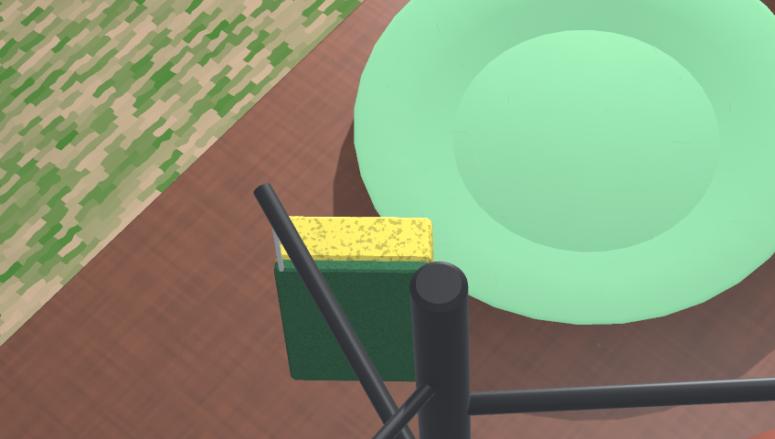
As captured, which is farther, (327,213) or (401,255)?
(327,213)

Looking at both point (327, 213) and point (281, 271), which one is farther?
point (327, 213)

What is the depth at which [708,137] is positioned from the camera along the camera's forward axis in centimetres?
117.1

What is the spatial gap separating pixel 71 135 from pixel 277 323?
1093 mm

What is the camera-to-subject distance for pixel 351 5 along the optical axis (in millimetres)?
2249

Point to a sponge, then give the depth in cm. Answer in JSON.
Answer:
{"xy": [363, 290], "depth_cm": 94.9}

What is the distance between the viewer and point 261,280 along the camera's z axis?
1139 millimetres

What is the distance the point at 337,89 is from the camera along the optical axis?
1203 mm

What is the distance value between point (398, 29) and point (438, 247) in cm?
14.4

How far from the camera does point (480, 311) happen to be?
3.687ft

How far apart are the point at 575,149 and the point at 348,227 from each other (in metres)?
0.259

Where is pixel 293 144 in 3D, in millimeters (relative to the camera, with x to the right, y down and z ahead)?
(-53, -42, 1184)

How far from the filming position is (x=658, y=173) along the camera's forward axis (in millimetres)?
1160

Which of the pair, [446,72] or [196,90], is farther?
[196,90]

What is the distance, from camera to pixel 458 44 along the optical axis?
1.204m

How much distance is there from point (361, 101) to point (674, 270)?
0.651 feet

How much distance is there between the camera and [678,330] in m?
1.113

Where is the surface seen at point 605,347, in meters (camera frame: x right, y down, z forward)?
(0.115, 0.067, 1.110)
